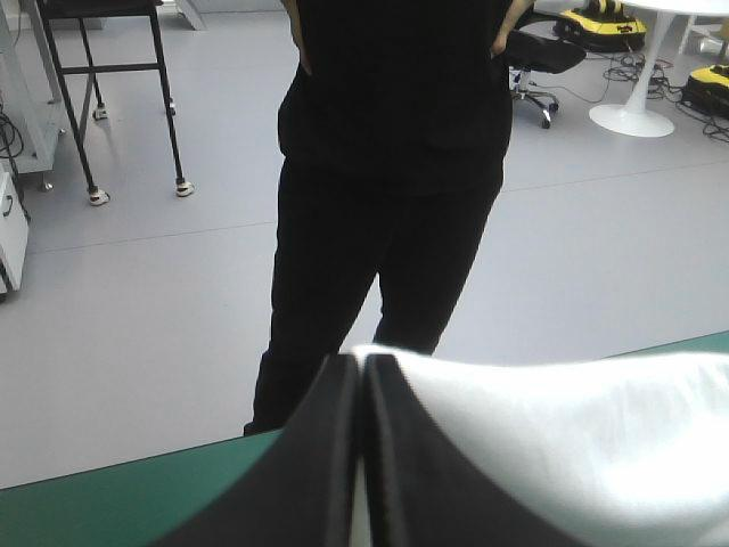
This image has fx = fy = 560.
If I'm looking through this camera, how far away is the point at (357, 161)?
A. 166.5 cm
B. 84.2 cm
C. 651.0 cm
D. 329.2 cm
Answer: B. 84.2 cm
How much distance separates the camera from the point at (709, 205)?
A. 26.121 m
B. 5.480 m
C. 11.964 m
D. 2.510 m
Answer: D. 2.510 m
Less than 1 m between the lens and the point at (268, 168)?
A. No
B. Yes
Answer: A. No
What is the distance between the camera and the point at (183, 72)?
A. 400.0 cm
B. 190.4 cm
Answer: A. 400.0 cm
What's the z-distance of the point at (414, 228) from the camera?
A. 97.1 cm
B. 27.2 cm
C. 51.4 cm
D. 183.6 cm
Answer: A. 97.1 cm
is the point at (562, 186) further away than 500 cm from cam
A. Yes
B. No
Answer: B. No
